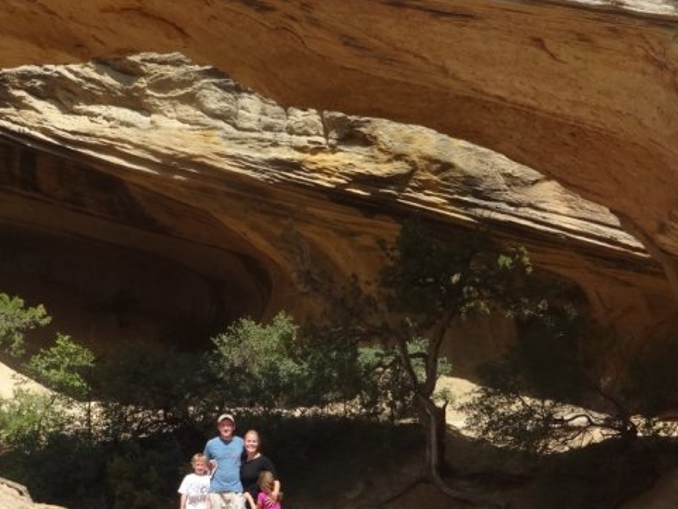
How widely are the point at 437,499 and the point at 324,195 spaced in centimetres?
386

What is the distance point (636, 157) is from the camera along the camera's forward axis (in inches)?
397

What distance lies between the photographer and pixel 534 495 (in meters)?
15.0

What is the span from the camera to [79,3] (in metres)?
11.8

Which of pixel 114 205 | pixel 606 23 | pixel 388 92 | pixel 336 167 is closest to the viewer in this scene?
pixel 606 23

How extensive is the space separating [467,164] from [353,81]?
13.5 ft

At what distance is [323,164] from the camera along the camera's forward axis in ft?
51.6

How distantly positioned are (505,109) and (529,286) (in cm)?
486

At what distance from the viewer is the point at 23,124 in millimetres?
16732

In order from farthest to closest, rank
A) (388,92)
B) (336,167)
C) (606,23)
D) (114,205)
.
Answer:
(114,205) > (336,167) > (388,92) > (606,23)

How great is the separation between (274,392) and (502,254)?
3907mm

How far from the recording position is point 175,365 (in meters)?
17.7

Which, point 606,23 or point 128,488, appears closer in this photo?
point 606,23

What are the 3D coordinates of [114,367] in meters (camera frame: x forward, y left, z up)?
(17.41, 2.95, -1.48)

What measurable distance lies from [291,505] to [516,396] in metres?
3.12

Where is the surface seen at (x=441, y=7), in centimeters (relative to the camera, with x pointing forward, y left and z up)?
(953, -70, 171)

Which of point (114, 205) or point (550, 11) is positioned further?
point (114, 205)

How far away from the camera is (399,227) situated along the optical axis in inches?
657

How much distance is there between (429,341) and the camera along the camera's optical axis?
15.4 meters

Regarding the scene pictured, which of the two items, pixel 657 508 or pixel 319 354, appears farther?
pixel 319 354

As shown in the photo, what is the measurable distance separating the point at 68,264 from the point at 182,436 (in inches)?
268

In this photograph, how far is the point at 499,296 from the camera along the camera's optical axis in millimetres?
15224

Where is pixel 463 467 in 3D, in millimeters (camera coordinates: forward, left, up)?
(16368, -1503, -2592)
